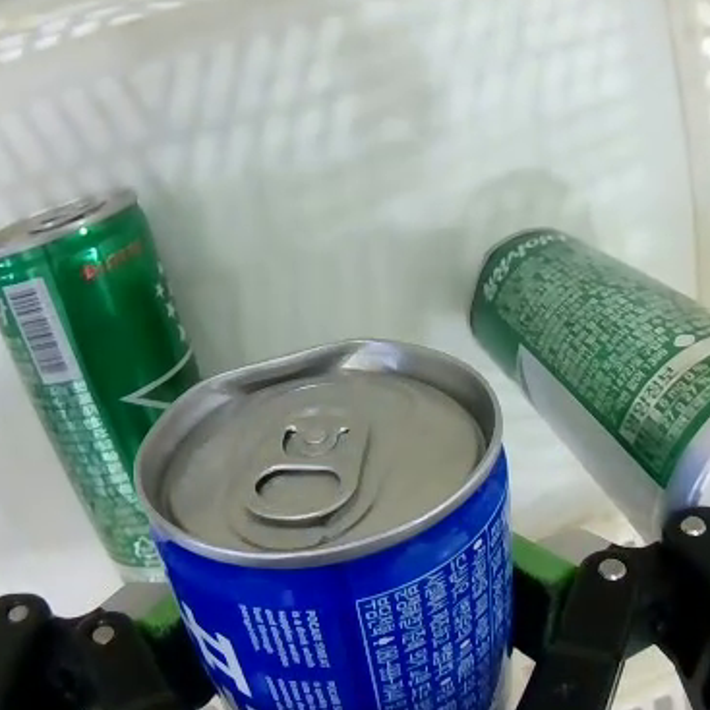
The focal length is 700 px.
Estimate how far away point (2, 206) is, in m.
0.217
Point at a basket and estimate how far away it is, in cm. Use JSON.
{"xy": [362, 51], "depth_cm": 21.1}
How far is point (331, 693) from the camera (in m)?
0.090
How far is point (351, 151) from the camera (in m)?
0.221
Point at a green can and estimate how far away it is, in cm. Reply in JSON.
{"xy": [74, 277], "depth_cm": 17.9}
